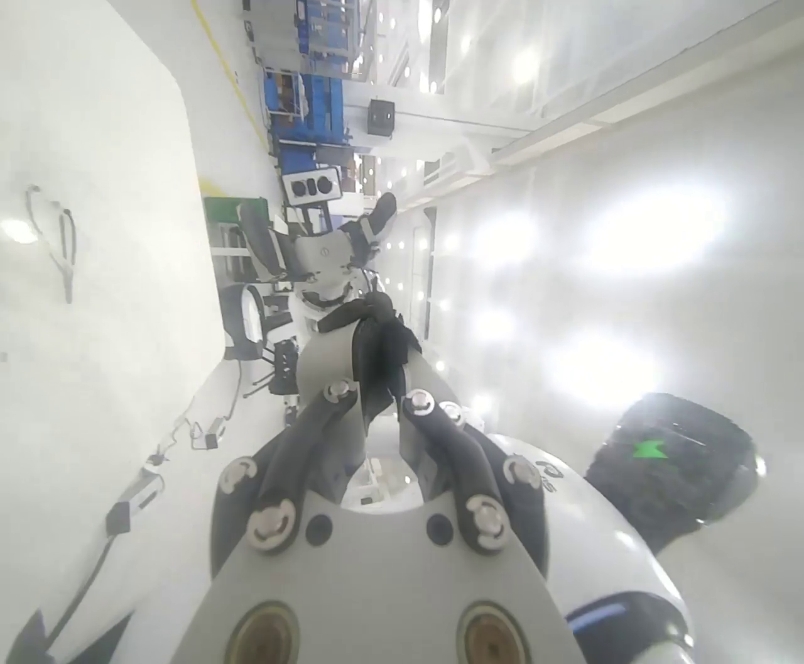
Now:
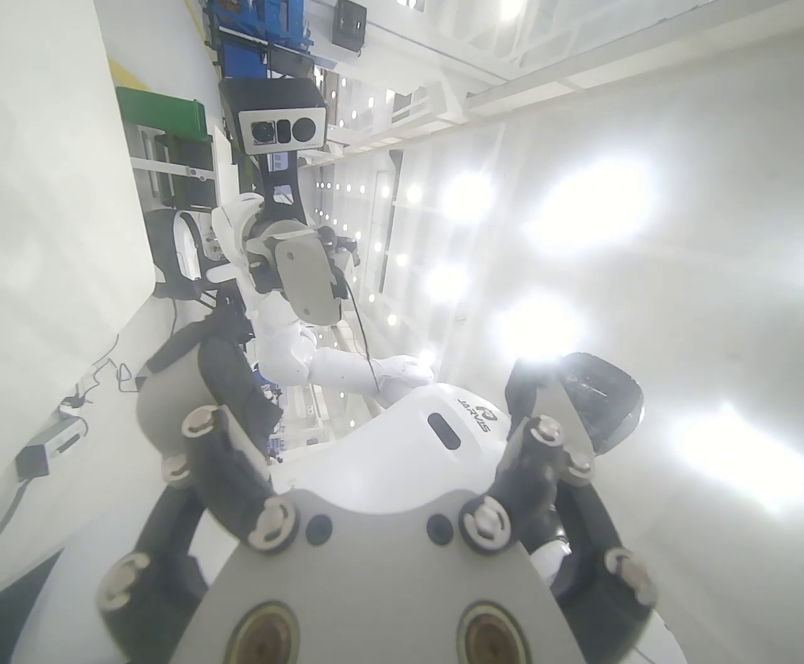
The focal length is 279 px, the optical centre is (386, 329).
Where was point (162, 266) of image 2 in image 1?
[231, 332]
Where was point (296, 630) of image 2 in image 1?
on the gripper
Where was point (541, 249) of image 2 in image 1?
[594, 280]
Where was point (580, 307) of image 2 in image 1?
[655, 338]
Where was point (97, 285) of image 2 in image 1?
[180, 355]
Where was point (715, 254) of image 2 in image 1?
out of view
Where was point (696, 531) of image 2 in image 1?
out of view
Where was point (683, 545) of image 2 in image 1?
out of view
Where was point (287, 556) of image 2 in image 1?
on the gripper
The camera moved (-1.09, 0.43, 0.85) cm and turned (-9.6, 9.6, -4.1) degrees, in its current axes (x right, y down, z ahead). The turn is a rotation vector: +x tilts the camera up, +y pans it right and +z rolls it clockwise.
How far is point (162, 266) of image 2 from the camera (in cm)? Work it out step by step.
In image 1: (231, 332)
Lens distortion: small
Without the rotation = (231, 332) rotated by (9.6, -9.6, 4.1) degrees = (161, 268)
Shift in y = 268 - 266 = 2 px, too small to triangulate
Depth ~ 182.2 cm
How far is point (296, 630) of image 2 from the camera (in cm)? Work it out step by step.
In image 1: it moves with the camera, so can't triangulate
Depth ~ 4.8 cm
